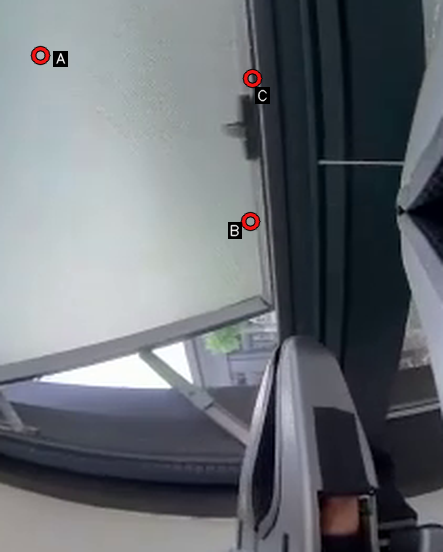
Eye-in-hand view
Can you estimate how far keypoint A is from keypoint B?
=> Around 48.6 centimeters, point to point.
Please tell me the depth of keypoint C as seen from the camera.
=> Close to 48.7 centimeters.
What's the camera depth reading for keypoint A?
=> That's 39.8 centimeters.
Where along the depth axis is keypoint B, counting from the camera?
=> Approximately 63.0 centimeters.
